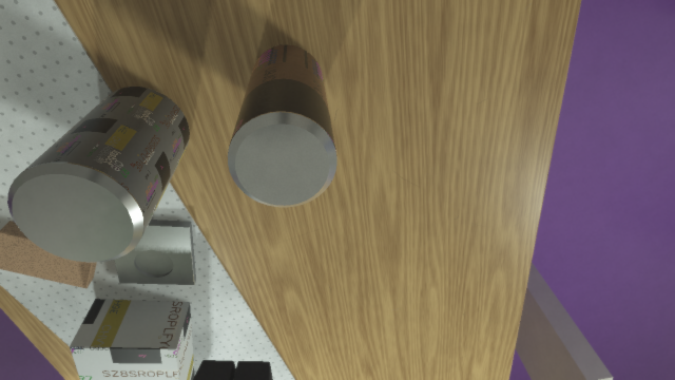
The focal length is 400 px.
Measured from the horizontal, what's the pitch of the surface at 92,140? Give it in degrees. 90
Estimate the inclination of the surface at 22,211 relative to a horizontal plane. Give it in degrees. 0
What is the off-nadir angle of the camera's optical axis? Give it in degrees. 34
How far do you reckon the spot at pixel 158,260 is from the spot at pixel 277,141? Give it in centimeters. 26
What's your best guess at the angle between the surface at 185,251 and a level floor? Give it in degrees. 1
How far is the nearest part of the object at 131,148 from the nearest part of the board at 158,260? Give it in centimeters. 6
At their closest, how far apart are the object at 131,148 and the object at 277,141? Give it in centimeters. 6
